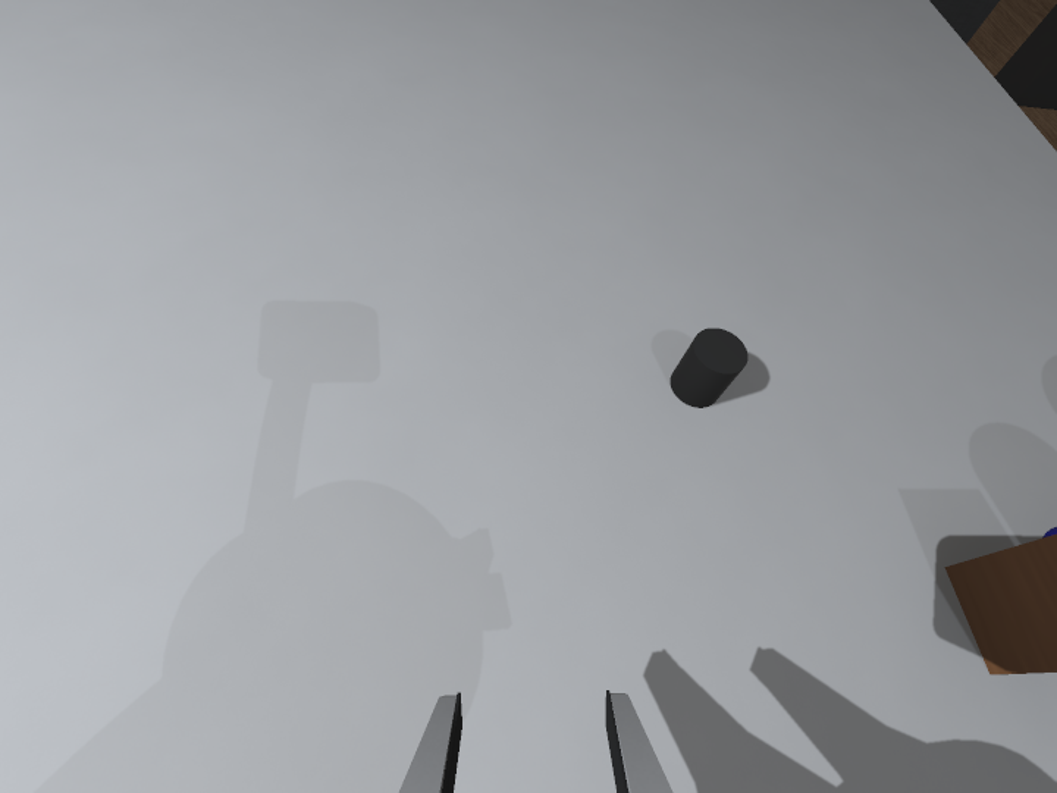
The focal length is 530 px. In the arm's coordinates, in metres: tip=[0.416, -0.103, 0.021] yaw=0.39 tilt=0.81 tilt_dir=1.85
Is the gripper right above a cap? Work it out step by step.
Cap: pixel (708, 367)
Going straight down, the gripper lands at: (502, 709)
Offset right in the picture ~ 0.084 m
Offset up in the picture ~ 0.126 m
Picture right, in the arm's axes = (cos(yaw), sin(yaw)) = (cos(0.39), sin(0.39)) = (0.925, 0.380)
Picture up, in the arm's axes = (-sin(yaw), cos(yaw)) = (-0.380, 0.925)
Move = offset right * picture right + offset up * picture up = 0.084 * (0.925, 0.380) + 0.126 * (-0.380, 0.925) = (0.030, 0.148) m
New position = tip + move = (0.416, -0.103) + (0.030, 0.148) = (0.446, 0.045) m
Length of the move = sqrt(0.030**2 + 0.148**2) = 0.151 m
Lined up (within 0.02 m)? 0.151 >= 0.02, so no
